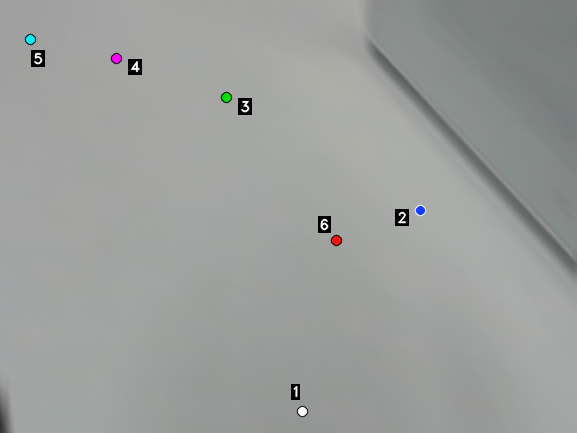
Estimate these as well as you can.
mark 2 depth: 37 centimeters
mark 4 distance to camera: 41 centimeters
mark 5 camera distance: 42 centimeters
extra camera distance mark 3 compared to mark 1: 9 centimeters
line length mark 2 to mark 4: 14 centimeters
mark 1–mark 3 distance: 14 centimeters
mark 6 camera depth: 35 centimeters
